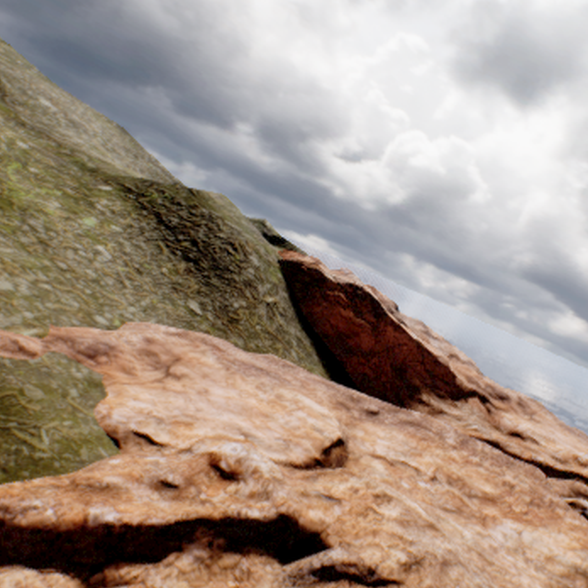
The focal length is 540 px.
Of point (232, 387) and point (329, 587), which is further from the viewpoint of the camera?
point (232, 387)

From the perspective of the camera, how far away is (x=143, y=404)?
89.9 feet

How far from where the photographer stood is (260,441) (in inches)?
1102

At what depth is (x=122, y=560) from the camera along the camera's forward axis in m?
19.0

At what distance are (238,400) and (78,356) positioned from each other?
837 cm

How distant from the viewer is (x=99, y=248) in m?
40.9

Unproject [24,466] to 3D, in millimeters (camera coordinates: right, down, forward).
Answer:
(-9352, 6070, 21303)

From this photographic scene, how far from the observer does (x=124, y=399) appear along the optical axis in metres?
27.5

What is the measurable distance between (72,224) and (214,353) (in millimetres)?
14835

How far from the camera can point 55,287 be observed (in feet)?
109

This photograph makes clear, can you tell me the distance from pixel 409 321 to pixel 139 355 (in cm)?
5167

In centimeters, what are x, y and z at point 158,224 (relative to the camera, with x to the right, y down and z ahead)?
(-1132, -608, 4858)

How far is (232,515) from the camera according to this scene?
2079 centimetres

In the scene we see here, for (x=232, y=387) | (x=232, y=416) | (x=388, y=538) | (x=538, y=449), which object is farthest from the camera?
(x=538, y=449)

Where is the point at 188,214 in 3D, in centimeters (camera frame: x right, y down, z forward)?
(-935, -744, 5159)

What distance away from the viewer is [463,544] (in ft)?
84.5

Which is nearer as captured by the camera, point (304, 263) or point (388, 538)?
point (388, 538)

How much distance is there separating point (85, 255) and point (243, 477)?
72.9ft

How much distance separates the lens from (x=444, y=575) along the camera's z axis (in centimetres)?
2058

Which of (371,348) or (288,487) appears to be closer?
(288,487)

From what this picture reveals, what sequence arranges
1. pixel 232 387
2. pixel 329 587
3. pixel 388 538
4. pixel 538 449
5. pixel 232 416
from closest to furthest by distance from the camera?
pixel 329 587 → pixel 388 538 → pixel 232 416 → pixel 232 387 → pixel 538 449

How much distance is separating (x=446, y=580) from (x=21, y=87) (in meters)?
71.4

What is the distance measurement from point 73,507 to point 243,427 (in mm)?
10163
